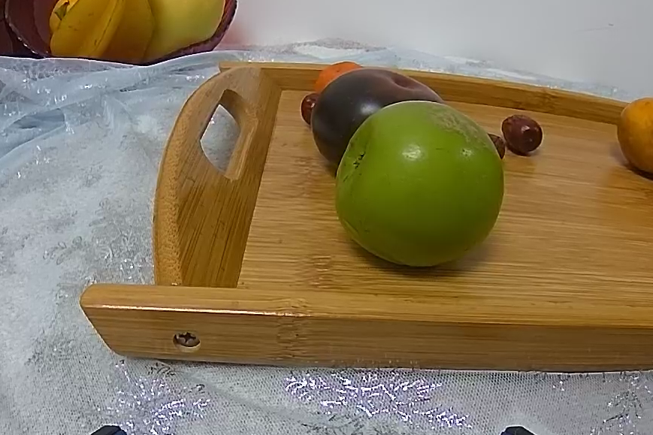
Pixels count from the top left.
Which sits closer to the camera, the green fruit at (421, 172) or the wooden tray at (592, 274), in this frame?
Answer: green fruit
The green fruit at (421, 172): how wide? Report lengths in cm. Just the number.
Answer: 5.7
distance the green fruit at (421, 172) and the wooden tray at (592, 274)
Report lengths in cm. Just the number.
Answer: 9.4
